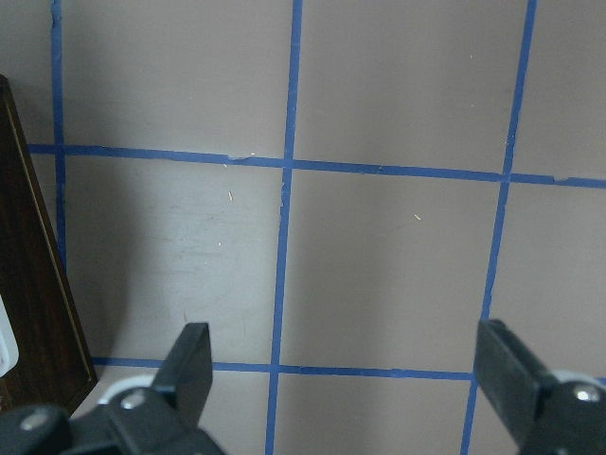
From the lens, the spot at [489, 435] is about 53.9 cm away.
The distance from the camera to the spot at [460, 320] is 50.9 cm.
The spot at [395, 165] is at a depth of 47.3 cm.
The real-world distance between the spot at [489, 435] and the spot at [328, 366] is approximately 21.9 cm.
